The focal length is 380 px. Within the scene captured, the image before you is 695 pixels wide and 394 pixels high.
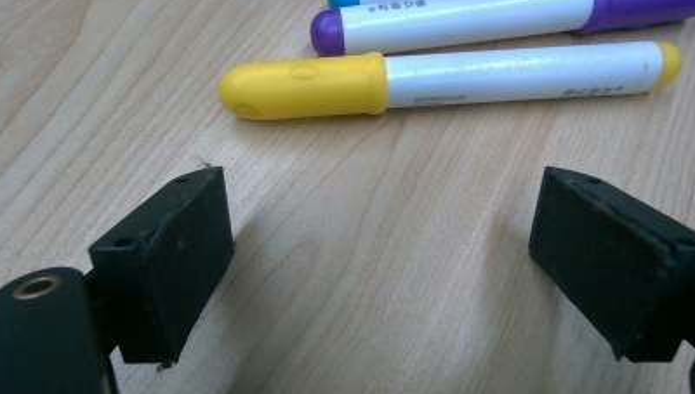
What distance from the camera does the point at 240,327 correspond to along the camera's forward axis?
0.299 feet

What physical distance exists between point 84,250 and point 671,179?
0.165 m

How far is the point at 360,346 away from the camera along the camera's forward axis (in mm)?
89

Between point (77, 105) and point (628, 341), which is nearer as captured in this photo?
point (628, 341)

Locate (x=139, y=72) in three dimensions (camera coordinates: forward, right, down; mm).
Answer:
(125, -69, -41)

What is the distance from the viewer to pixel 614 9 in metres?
0.116

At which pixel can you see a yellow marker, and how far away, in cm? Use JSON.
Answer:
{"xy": [447, 75], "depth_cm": 10.5}

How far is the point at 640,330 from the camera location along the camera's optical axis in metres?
0.058

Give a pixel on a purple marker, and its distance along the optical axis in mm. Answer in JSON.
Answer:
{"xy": [508, 18], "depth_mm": 115}

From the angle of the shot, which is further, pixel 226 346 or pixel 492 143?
pixel 492 143

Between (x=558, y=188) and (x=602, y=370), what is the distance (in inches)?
1.82

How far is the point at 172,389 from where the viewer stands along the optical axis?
86mm

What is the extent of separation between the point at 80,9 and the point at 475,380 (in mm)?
176

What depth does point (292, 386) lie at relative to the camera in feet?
0.281

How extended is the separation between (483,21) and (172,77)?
0.101m

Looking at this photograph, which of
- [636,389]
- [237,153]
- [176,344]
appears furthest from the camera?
[237,153]

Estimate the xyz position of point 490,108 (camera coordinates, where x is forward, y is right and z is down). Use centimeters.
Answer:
(11.8, 4.5, -2.8)

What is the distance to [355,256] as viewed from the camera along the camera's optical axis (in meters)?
0.098

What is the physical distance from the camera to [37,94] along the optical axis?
12.1 centimetres
